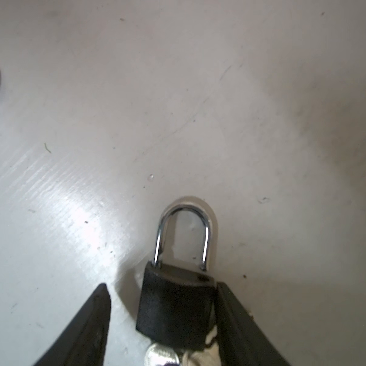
[request] Estimate the distance between the camera and the white worktop at (274, 127). (in m) Number only.
[reply] 0.100
[request] Tell me the distance from the viewpoint to the surface at (284, 216). (in m) Number only.
[reply] 0.101
[request] How far does the camera sit from the small black padlock at (174, 304), in m? Number only.
[reply] 0.091
[request] For this image, is the silver key at (160, 354) less than 0.04 metres away from the camera?
[reply] No
[request] Does the gap between the lens and the surface at (319, 207) exceed 0.04 metres?
[reply] Yes
[request] For this image, determine the depth of the surface at (233, 206). (in m) Number only.
[reply] 0.102
